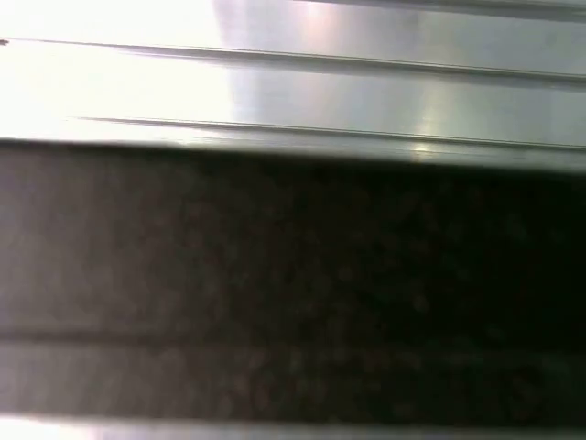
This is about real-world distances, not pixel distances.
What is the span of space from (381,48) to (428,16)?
0.100 ft

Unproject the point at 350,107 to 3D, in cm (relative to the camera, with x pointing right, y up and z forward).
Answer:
(3.0, 6.2, 19.0)

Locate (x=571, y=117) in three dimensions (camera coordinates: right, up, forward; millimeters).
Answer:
(147, 57, 189)

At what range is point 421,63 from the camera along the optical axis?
0.185 metres

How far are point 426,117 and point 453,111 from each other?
15 millimetres

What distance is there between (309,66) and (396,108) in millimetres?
51

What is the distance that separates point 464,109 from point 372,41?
2.35 inches

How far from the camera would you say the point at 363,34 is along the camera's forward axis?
185 mm

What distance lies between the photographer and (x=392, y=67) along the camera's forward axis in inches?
7.40

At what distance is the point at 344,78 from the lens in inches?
7.40

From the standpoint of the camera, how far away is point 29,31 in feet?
0.588

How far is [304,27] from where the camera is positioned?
7.22 inches

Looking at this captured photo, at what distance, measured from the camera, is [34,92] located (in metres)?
0.183

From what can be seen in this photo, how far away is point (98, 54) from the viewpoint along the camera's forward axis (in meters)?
0.182

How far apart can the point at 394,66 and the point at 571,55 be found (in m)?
0.092

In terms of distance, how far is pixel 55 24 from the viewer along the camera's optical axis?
17.9 centimetres

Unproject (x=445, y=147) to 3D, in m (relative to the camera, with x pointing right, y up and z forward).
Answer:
(0.080, 0.041, 0.190)
